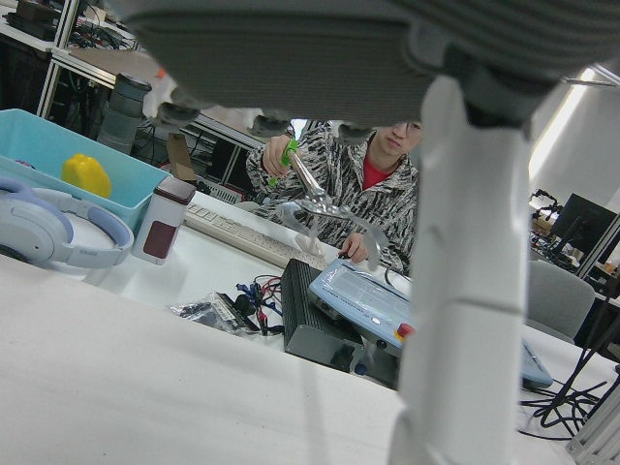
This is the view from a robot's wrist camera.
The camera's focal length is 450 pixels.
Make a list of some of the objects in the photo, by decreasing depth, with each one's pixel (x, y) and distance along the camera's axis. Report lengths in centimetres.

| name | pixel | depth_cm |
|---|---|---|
| white keyboard | [206, 222] | 98.0 |
| light blue plastic bin | [34, 149] | 85.7 |
| yellow bell pepper | [84, 171] | 77.2 |
| clear plastic bag | [213, 311] | 71.9 |
| white headphones | [34, 229] | 50.7 |

